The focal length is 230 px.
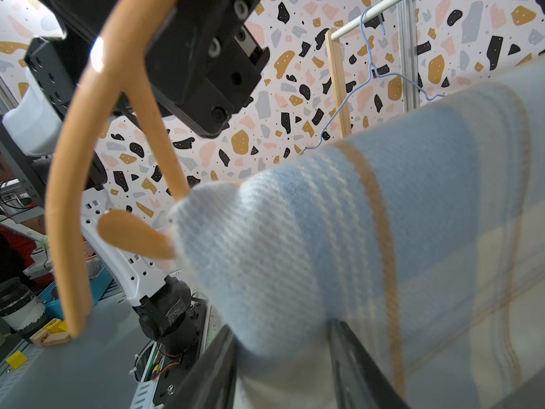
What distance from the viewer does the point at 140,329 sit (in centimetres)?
58.6

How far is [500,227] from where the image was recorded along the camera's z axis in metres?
0.115

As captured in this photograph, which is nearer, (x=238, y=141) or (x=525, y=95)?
(x=525, y=95)

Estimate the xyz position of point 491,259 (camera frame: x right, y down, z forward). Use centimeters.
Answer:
(12.0, 2.8, 11.8)

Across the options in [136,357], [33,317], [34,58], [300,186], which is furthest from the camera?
[33,317]

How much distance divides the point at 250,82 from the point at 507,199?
14.7cm

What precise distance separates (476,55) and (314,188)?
2.164 ft

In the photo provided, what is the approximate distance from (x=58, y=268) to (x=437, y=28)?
2.595ft

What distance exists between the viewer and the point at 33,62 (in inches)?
8.19

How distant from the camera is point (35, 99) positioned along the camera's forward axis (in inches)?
11.02

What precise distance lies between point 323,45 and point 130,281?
27.38 inches

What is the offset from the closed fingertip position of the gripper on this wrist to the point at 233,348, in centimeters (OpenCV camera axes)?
(-2.0, -0.2, -1.2)

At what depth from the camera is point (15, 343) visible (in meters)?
0.668

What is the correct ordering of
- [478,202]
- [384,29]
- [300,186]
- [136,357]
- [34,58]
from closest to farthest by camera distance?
1. [300,186]
2. [478,202]
3. [34,58]
4. [136,357]
5. [384,29]

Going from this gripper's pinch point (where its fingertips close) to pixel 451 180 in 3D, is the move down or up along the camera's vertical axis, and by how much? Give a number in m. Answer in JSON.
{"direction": "up", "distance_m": 0.060}

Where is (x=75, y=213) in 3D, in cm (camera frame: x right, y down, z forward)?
(-6.2, 0.3, 7.6)

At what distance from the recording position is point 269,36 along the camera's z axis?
61.1 cm

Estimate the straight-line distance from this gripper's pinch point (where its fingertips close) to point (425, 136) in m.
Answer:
0.100

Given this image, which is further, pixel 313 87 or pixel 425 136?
pixel 313 87

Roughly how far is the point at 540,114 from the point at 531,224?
5.7cm

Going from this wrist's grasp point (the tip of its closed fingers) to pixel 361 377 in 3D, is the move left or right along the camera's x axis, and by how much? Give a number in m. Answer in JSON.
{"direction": "right", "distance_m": 0.019}

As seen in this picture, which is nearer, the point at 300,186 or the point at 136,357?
the point at 300,186

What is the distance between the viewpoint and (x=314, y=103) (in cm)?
67.6

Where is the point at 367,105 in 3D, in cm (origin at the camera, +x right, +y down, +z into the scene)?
(29.5, -28.4, 68.9)

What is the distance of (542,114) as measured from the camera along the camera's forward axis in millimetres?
106

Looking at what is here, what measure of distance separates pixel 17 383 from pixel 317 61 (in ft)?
3.441

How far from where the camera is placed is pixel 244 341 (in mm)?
79
